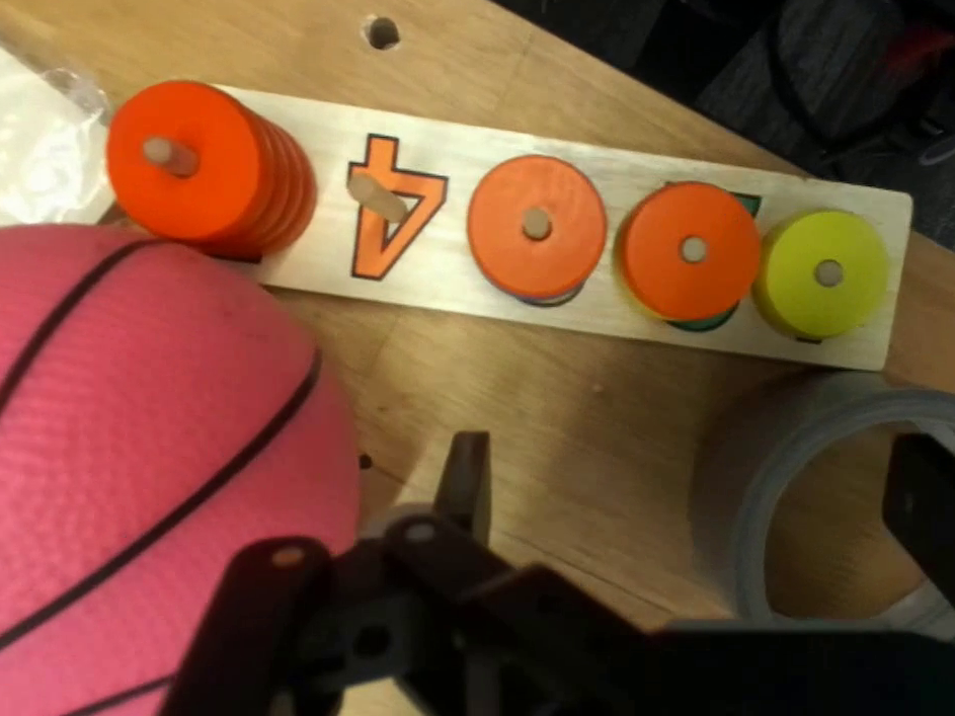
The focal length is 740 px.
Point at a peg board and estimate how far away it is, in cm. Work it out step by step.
Pixel: (419, 271)
Edges: (538, 324), (567, 142)
Size in pixels = √((567 − 538)² + (324 − 142)²) = 184 px
Real size ≈ 5.2 cm
Depth = focal length × real size ÷ size in pixels = 740 × 5.2 ÷ 184 = 20.9 cm
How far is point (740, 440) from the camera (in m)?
0.208
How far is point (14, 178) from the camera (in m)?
0.194
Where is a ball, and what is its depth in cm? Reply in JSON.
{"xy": [127, 430], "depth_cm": 12.6}
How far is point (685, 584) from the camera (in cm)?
23.6
